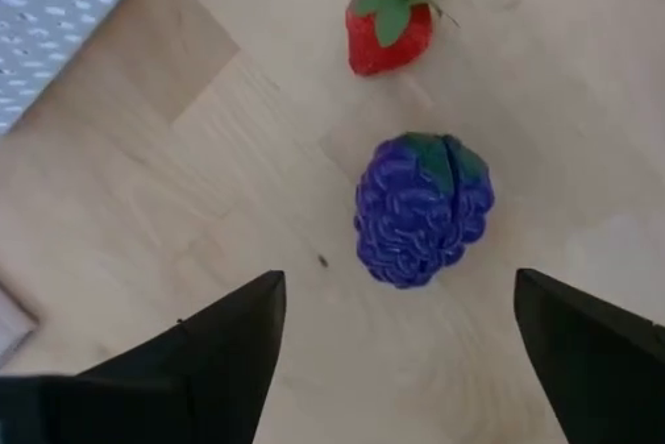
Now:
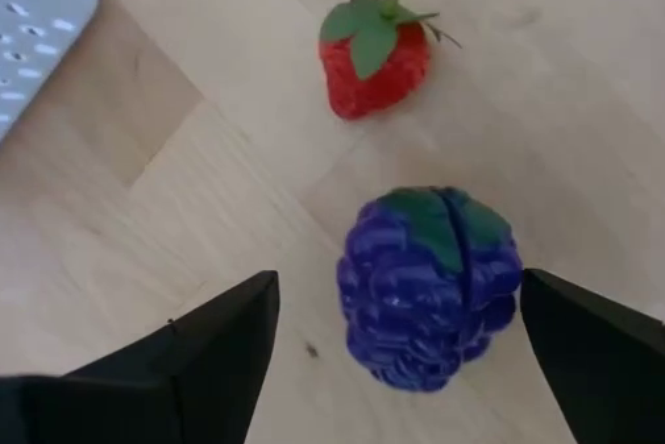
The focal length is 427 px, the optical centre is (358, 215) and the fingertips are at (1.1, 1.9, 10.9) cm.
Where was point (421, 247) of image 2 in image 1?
[426, 175]
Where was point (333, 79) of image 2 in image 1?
[356, 44]
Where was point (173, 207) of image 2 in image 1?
[209, 142]
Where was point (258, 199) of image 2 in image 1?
[283, 137]
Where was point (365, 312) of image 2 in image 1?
[378, 222]
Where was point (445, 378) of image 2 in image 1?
[429, 275]
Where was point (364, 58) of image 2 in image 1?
[385, 30]
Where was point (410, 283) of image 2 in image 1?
[415, 201]
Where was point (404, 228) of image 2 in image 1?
[414, 161]
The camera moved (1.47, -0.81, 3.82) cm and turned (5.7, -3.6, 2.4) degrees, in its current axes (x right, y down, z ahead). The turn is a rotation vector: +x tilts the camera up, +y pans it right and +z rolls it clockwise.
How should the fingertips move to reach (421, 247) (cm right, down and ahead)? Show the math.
Match in image 1: (426, 175)
Lens distortion: small
With the camera's turn undone = (426, 175) rotated by (-5.7, 3.6, -2.4) degrees = (453, 214)
Shift in y = 214 − 247 = -33 px
Pixels from centre = 214 − 215 = -1 px
Depth = (focal length × move down − pixels from centre × move ahead) ÷ shift = (427 × (-0.81) − (-1) × 3.82) ÷ (-33) = (-345.87 − (-3.82)) ÷ (-33) = -342.05 ÷ (-33) = 10.4 cm
Right of the camera = (x − centre x) × depth ÷ focal length = (421 − 358) × 10.4 ÷ 427 = 1.5 cm
Down from the camera = (y − centre y) × depth ÷ focal length = (247 − 215) × 10.4 ÷ 427 = 0.8 cm
Offset = (right, down, depth) − fingertips = (1.5, 0.8, 10.4) − (1.1, 1.9, 10.9) = (0.4, -1.1, -0.5) cm
If I closed now, would that point be between the fingertips? maybe
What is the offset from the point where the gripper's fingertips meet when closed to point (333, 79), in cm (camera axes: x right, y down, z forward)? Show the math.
Match in image 1: (356, 44)
Lens distortion: small
With the camera's turn undone = (356, 44) rotated by (-5.7, 3.6, -2.4) degrees = (376, 91)
Shift in x = 376 − 333 = 43 px
Pixels from centre = 376 − 358 = 18 px
Depth = (focal length × move right − pixels from centre × move ahead) ÷ shift = (427 × 1.47 − 18 × 3.82) ÷ 43 = (627.69 − 68.76) ÷ 43 = 558.93 ÷ 43 = 13.0 cm
Right of the camera = (x − centre x) × depth ÷ focal length = (333 − 358) × 13.0 ÷ 427 = -0.8 cm
Down from the camera = (y − centre y) × depth ÷ focal length = (79 − 215) × 13.0 ÷ 427 = -4.1 cm
Offset = (right, down, depth) − fingertips = (-0.8, -4.1, 13.0) − (1.1, 1.9, 10.9) = (-1.9, -6.0, 2.1) cm
If I closed now, would that point be between the fingertips? no
